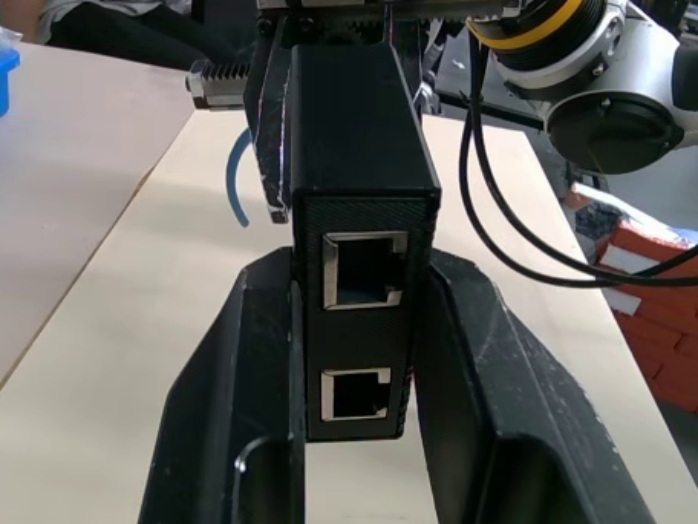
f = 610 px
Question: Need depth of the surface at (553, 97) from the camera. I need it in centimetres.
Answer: Around 32.4 cm.

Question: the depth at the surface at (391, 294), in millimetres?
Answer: Looks like 86 mm.

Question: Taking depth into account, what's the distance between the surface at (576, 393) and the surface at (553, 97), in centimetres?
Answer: approx 28.8 cm

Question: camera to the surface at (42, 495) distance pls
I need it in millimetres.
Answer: Roughly 275 mm from the viewpoint.

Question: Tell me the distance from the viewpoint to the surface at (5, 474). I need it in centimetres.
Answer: Depth: 28.0 cm.

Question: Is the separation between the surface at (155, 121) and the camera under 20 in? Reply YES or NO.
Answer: NO

